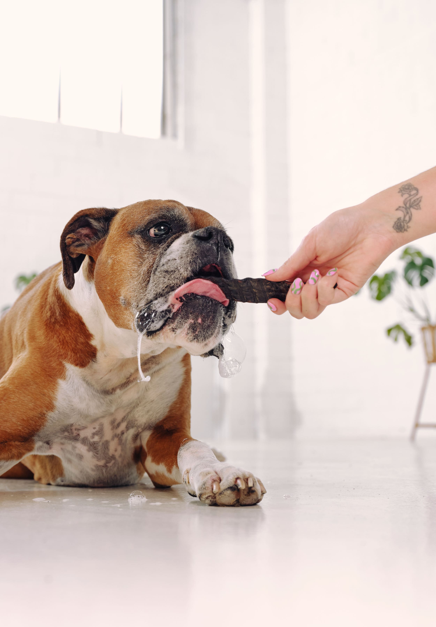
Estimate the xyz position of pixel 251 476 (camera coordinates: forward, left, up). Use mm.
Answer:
(1332, -72, -355)

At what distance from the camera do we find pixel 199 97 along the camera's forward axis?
26.3 feet

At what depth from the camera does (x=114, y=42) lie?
7449 mm

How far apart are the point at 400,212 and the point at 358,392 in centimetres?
535

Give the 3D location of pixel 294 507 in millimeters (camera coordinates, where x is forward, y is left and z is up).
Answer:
(1314, -165, -417)

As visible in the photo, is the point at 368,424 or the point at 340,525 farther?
the point at 368,424

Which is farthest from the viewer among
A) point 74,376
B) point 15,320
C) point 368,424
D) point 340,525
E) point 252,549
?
point 368,424

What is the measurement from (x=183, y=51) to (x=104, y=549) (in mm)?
8020

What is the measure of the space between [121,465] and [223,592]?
1199mm

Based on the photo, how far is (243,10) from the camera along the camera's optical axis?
8469 mm

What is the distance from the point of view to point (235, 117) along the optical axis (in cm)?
823

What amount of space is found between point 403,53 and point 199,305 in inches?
231

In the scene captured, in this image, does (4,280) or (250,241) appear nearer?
(4,280)

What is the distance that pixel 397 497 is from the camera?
58.0 inches

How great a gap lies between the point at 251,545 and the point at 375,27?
7.08 m

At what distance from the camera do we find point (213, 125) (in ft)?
26.5

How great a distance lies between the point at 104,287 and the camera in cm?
167

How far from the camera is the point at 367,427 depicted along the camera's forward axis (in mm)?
6586

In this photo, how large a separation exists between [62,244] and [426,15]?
570cm

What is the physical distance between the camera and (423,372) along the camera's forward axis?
19.4 feet

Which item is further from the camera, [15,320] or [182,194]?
[182,194]

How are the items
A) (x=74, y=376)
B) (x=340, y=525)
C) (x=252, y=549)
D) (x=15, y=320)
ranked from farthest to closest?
(x=15, y=320) → (x=74, y=376) → (x=340, y=525) → (x=252, y=549)

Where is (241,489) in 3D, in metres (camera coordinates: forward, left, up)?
(1.31, -0.05, -0.38)
